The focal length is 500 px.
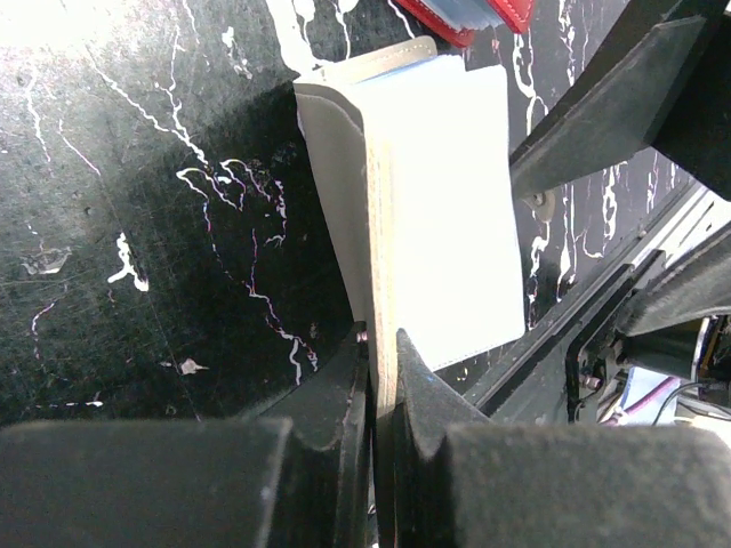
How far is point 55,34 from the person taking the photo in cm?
10.9

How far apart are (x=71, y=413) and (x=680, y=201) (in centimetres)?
56.1

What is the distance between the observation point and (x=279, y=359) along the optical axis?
0.167 metres

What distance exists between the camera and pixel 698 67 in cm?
16.2

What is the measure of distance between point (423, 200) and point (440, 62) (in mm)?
45

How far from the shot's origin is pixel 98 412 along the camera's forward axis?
129 mm

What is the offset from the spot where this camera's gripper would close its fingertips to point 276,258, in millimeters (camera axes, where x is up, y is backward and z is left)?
(24, -10, 33)

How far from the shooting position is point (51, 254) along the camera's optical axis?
0.116 meters

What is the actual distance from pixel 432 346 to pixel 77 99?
118 millimetres

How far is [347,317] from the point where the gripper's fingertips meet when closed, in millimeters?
38

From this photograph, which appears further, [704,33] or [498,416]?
[498,416]

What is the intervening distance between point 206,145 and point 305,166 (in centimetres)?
3.4

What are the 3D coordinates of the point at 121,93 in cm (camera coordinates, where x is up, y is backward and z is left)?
(4.3, -12.0, 5.8)

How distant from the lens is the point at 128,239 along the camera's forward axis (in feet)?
0.416

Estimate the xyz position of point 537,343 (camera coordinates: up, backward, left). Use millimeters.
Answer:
(-44, -313, -111)

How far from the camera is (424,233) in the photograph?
0.147 meters

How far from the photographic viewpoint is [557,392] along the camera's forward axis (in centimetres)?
35.0

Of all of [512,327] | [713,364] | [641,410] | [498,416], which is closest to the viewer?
[512,327]

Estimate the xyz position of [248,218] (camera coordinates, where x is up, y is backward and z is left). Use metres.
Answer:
(0.017, -0.150, 0.035)

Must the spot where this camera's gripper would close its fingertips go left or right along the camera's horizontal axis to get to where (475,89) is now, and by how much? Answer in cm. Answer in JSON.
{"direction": "right", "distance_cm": 2.6}

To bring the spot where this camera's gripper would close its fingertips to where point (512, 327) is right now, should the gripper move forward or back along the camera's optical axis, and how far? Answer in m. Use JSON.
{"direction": "forward", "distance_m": 0.024}

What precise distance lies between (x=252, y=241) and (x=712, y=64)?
0.529 ft

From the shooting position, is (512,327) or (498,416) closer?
(512,327)

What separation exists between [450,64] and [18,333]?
0.443ft

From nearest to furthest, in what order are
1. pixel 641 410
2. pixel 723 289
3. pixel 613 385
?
pixel 723 289
pixel 613 385
pixel 641 410

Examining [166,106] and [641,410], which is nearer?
[166,106]

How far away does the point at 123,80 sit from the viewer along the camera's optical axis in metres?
0.120
